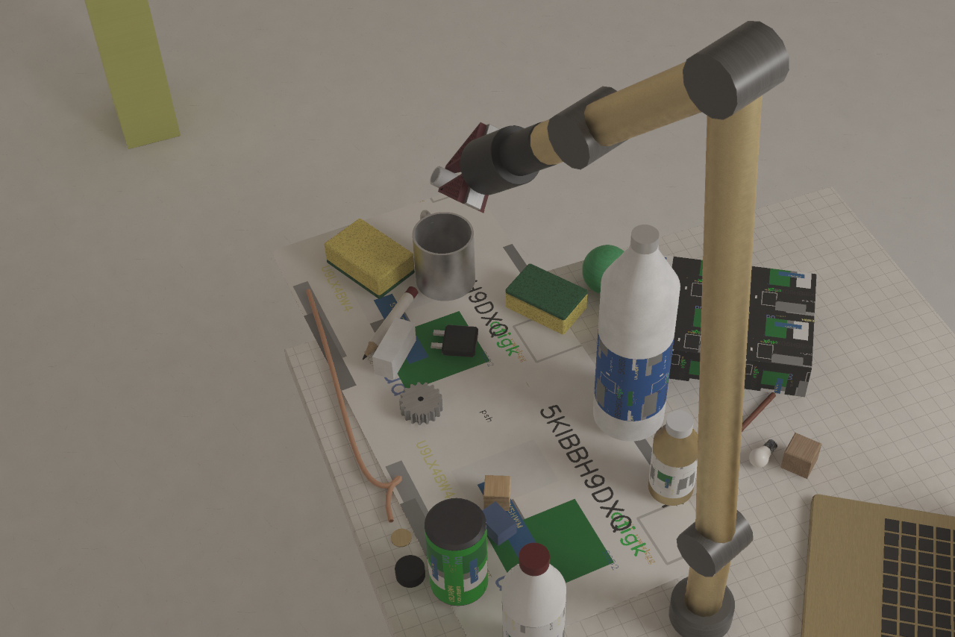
between the sponge seen at column 546, row 298 and the cap seen at column 409, row 571 which is further from camera

sponge

The block seen at column 497, row 491 — depth? In m, please. Leave out the unit.

1.59

Say which is more distant from the camera: the spot at column 371, row 600 or the can seen at column 456, row 551.

spot at column 371, row 600

0.77 metres: is the spot at column 634, row 379 farther than that from the camera? (yes/no)

Yes

Which is further off, the spot at column 446, row 537 or the spot at column 225, row 608?

spot at column 225, row 608

The spot at column 770, row 563 — depth? In m, please. Leave out the unit.

1.55

Based on this photo, what's the distance between the cap seen at column 409, row 571 and the spot at column 634, row 379? In m, please. Leave out the unit.

0.34

